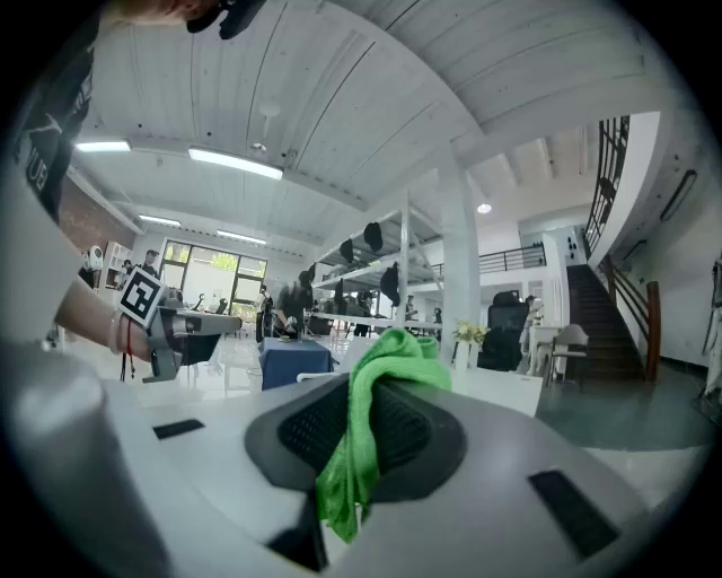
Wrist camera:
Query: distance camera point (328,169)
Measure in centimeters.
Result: The camera is 196 centimeters from point (328,169).
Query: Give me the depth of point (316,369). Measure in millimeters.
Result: Estimated at 1554 millimeters.
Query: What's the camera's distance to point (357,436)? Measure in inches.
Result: Estimated at 3 inches.
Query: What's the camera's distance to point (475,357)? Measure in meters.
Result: About 1.11 meters from the camera.
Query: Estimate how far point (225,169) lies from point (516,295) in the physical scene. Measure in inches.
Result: Just about 160 inches.
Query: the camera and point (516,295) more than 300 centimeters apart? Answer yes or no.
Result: No.
